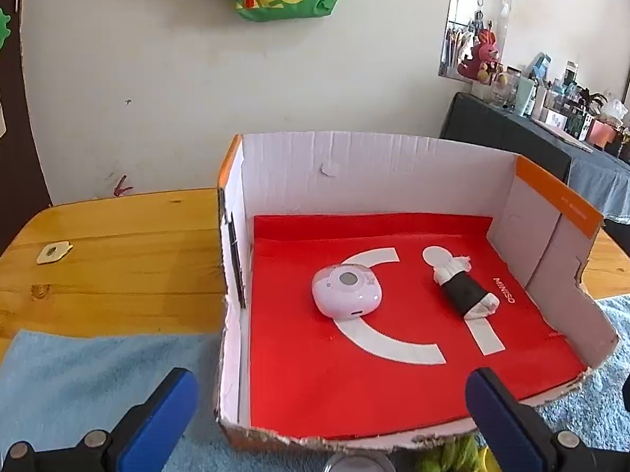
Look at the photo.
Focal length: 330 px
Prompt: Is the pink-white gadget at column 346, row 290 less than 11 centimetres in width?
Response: Yes.

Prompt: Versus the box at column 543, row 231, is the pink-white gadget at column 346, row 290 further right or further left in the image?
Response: left

